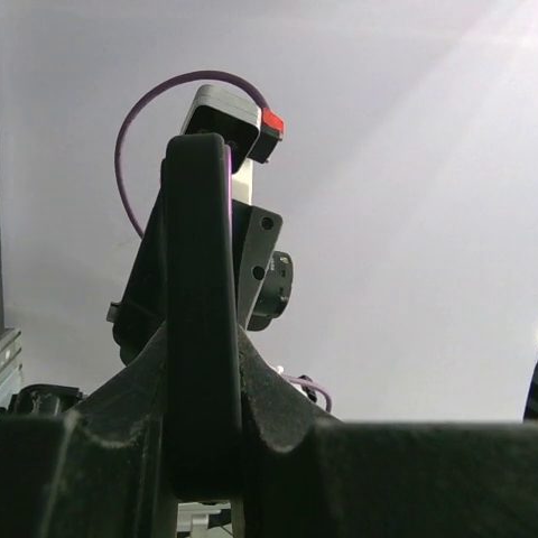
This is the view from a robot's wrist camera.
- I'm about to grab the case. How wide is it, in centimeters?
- 1.3cm
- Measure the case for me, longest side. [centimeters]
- 7.3cm
